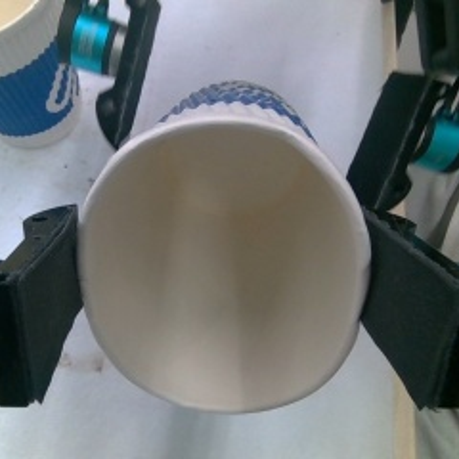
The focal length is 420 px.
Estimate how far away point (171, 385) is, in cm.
9.7
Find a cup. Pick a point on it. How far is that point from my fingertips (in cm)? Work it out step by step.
Where the fingertips would meet: pixel (211, 256), depth ≈ 11.4 cm
Cup: pixel (224, 243), depth ≈ 13.3 cm
Ahead = object depth - fingertip depth = 13.3 - 11.4 = 1.9 cm
Right of the fingertips ≈ 0.6 cm
Down from the fingertips ≈ -0.3 cm
Straight-line distance = √(ahead² + right² + down²) = √(1.9² + 0.6² + (-0.3)²) = 2.0 cm
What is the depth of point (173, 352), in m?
0.102
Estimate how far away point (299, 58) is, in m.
0.264
